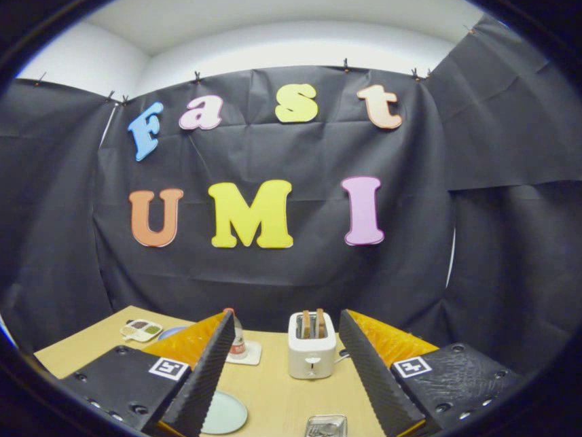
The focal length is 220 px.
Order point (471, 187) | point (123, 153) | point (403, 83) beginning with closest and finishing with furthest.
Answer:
point (471, 187) → point (403, 83) → point (123, 153)

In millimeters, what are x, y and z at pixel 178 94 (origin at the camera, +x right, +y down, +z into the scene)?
(-635, -805, 918)

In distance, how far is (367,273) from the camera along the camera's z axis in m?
0.830

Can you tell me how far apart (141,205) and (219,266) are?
526mm

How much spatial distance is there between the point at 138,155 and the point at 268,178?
75.0cm

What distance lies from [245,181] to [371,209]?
0.525 m

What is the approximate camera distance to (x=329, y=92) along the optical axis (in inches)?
34.26

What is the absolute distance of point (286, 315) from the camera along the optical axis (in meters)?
0.839

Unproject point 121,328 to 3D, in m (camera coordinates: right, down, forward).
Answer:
(-0.668, 0.498, 0.547)

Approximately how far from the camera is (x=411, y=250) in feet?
2.586

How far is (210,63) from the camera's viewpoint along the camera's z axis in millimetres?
956

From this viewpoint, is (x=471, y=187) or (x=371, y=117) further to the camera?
(x=371, y=117)

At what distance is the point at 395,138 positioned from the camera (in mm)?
805

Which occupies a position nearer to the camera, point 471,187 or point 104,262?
point 471,187

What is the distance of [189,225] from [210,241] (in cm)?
12.8

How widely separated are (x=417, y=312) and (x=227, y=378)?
814mm

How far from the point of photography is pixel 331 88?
0.871 metres

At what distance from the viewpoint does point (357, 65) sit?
0.877m

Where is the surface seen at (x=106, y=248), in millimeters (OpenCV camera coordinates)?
(-982, 181, 843)

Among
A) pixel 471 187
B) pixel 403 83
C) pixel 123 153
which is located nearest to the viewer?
pixel 471 187

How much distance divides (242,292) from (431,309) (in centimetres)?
84.6

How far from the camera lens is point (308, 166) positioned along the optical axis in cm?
86.7
